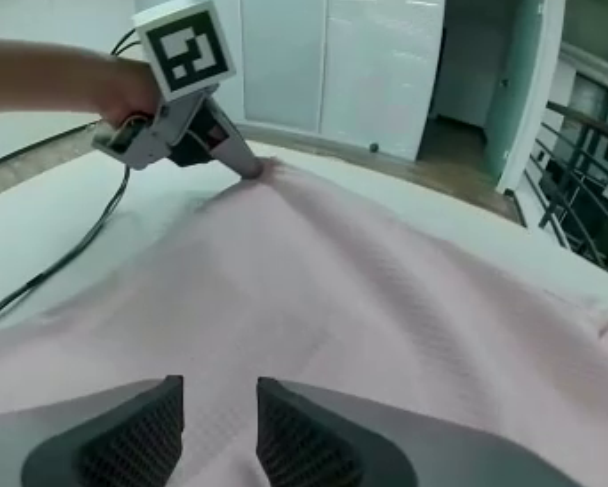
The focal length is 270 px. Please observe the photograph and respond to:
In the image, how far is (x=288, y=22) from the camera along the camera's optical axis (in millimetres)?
2547

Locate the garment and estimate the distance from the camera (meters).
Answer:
(392, 288), 0.223 meters

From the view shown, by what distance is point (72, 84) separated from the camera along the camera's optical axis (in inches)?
5.74

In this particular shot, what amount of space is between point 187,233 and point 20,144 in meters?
4.702

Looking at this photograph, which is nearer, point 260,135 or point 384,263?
point 384,263

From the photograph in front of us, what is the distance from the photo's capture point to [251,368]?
15.7 centimetres

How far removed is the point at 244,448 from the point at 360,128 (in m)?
3.213

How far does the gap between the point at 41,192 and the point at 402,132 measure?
10.032 feet

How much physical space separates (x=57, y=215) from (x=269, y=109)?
3.431m

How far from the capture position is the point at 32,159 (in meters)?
2.372

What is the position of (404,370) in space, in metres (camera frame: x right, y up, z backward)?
(0.070, -0.082, -0.171)

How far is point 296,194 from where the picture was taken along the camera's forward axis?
0.309 m

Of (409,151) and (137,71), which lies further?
(409,151)

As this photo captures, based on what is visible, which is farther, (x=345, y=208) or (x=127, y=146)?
(x=345, y=208)

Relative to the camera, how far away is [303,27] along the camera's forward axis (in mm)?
2536

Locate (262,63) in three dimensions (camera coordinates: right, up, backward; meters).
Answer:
(-0.396, 2.221, -2.936)

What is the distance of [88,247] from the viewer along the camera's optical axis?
0.750 ft

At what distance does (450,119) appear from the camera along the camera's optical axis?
4925 mm
